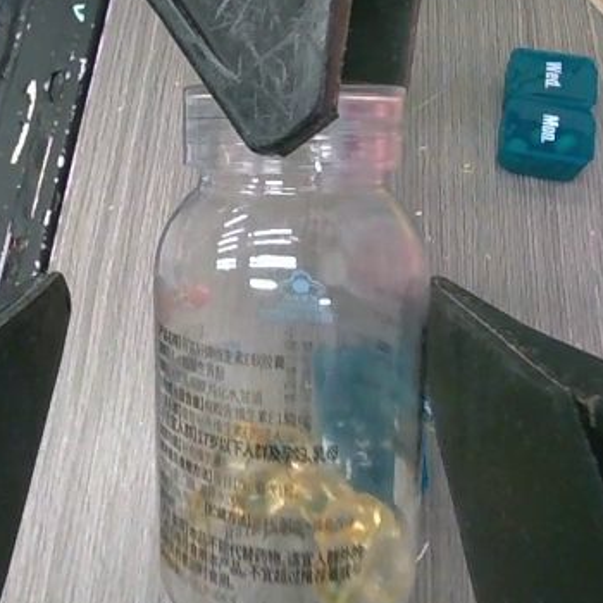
Is 10 centimetres more than the distance from the fingertips to the bottle at x=292, y=357? Write 1 for yes and 0 for no.
1
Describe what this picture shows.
Black gripper fingers surround a clear bottle with Chinese text and yellow softgel capsules inside, on a grey wood-grain surface with a teal pill organizer nearby.
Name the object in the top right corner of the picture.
A teal pill organizer
